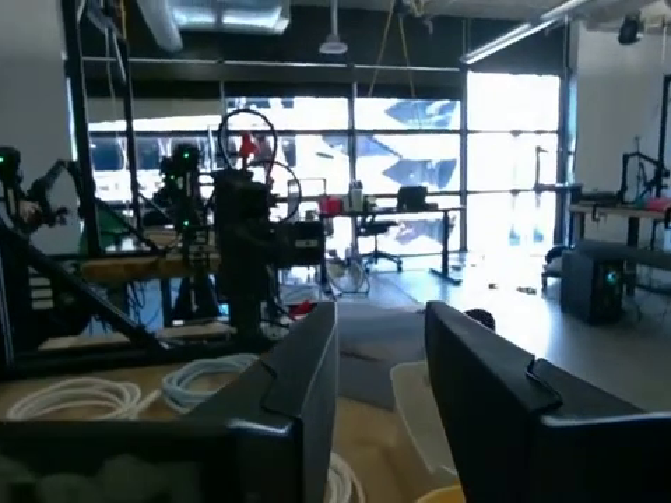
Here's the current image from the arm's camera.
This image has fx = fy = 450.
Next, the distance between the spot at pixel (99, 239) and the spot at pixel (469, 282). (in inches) 145.0 in.
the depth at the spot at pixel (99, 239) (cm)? 206.6 cm.
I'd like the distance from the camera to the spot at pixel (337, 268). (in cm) 500.3 cm.
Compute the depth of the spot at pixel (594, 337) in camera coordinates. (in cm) 308.7 cm.
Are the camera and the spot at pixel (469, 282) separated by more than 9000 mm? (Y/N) N.
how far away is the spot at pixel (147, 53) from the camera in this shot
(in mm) 4645 mm.
